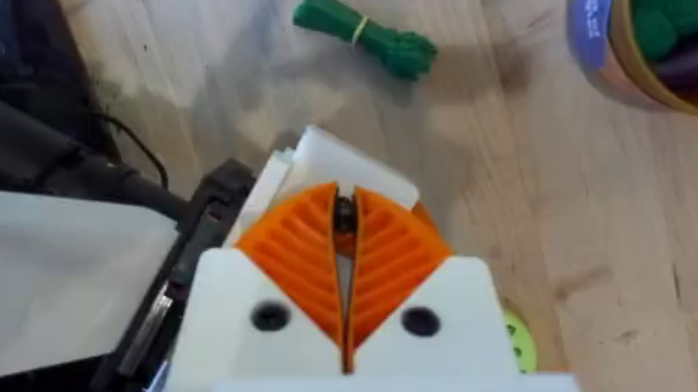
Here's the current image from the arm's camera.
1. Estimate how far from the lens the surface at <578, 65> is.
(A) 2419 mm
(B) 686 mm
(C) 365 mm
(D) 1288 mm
(C) 365 mm
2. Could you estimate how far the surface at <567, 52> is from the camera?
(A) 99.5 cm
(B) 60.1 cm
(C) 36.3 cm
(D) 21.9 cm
(C) 36.3 cm
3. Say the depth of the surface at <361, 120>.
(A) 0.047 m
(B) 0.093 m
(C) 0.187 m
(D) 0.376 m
(D) 0.376 m
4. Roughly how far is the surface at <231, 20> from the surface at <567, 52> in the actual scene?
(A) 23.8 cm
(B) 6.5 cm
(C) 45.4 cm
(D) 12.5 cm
(A) 23.8 cm
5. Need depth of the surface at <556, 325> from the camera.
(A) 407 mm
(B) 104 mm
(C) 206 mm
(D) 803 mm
(A) 407 mm
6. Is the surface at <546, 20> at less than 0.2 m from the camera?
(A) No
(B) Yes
(A) No
